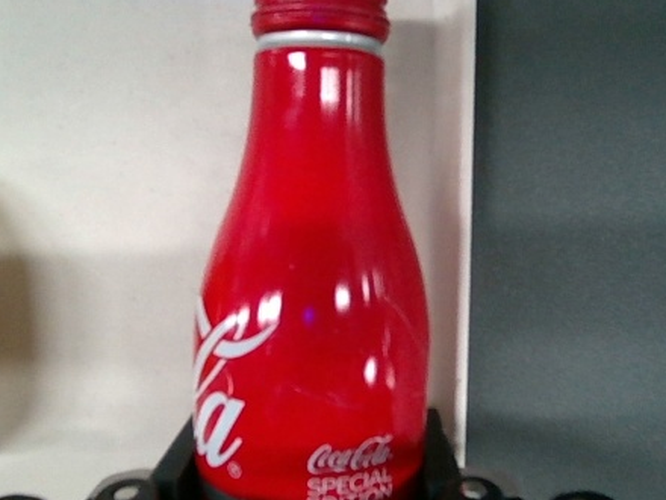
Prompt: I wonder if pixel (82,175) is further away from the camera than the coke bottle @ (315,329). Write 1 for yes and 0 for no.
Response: 1

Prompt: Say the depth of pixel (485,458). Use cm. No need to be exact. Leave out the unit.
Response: 17

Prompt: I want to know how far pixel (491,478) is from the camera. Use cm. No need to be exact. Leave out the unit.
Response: 17

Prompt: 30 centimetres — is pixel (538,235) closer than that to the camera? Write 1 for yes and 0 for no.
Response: 1

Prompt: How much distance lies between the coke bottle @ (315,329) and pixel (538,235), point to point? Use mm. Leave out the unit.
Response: 89

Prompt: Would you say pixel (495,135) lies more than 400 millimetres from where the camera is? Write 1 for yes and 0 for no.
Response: 0

